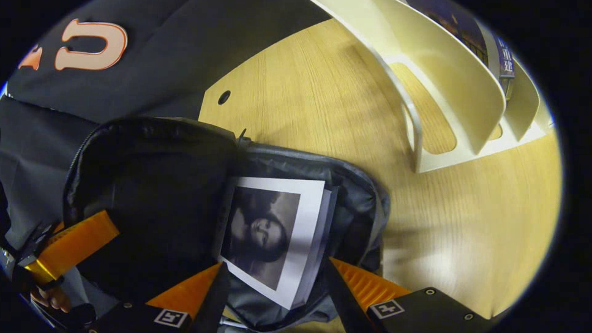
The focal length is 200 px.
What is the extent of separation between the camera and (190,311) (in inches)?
2.39

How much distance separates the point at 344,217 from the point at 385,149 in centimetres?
11.8

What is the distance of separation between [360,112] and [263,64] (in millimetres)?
357

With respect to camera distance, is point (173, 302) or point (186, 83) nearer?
point (173, 302)

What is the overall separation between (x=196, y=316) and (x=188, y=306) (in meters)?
0.01

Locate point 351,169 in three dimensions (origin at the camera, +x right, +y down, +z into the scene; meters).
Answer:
(0.069, 0.003, 0.240)

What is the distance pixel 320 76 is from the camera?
14.09 inches

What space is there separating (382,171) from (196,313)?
0.850 feet

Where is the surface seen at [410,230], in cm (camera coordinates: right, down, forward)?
(14.4, 8.3, 20.2)

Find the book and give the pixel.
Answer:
(271, 237)

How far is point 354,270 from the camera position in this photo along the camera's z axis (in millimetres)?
120

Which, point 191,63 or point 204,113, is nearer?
point 191,63

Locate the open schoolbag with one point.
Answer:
(155, 185)

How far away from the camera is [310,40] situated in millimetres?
411

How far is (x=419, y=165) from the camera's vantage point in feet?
0.66

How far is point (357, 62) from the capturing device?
0.32m

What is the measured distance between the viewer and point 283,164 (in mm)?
303

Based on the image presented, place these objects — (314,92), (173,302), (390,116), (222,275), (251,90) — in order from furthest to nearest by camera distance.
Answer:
1. (251,90)
2. (314,92)
3. (390,116)
4. (222,275)
5. (173,302)

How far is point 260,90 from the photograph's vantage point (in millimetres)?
454
